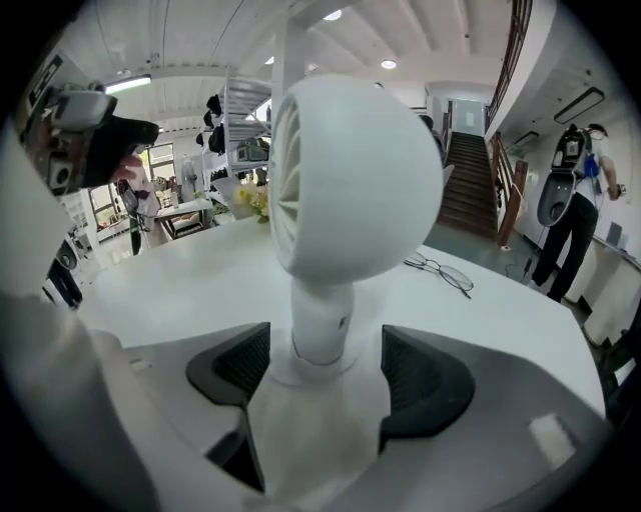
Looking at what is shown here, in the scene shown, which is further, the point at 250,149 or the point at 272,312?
the point at 250,149

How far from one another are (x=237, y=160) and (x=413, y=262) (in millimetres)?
1837

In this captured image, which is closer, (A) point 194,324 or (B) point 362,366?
(B) point 362,366

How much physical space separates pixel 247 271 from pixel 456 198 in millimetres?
3501

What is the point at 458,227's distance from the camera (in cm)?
200.8

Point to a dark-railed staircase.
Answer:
(468, 181)

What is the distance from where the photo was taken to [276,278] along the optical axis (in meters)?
0.19

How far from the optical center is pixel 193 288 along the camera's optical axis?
0.16 metres

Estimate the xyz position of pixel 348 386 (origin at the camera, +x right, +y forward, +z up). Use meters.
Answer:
(0.016, 0.083, -0.092)

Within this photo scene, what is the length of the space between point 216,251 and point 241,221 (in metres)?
0.18

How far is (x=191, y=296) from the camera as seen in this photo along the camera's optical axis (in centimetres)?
14.8

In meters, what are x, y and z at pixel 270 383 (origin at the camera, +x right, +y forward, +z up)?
(-0.037, 0.083, -0.092)

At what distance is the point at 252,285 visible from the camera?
17.3cm

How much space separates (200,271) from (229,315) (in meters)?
0.12

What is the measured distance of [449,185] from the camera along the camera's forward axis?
8.071ft

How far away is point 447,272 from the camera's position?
190 millimetres

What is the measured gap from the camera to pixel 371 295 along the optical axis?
0.527 ft

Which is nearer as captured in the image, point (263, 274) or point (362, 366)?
point (362, 366)
